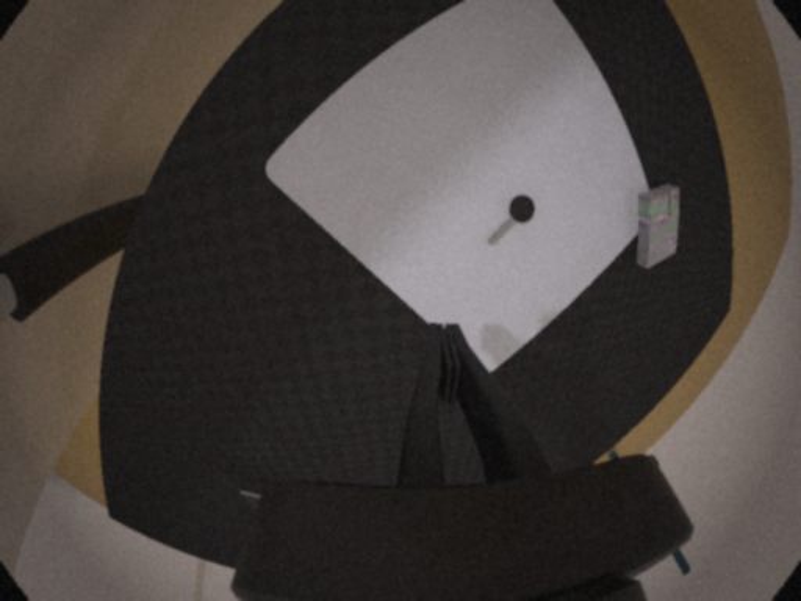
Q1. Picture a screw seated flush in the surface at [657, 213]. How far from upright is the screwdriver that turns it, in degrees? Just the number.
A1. 2

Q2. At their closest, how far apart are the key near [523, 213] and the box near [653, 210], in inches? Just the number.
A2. 5.7

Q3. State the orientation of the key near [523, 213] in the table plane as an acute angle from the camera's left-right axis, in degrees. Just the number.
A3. 56

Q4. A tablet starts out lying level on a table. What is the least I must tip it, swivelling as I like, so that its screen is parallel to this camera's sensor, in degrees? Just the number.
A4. 29

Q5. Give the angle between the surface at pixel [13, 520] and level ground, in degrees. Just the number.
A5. 90

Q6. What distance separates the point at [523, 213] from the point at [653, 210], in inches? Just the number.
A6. 6.5

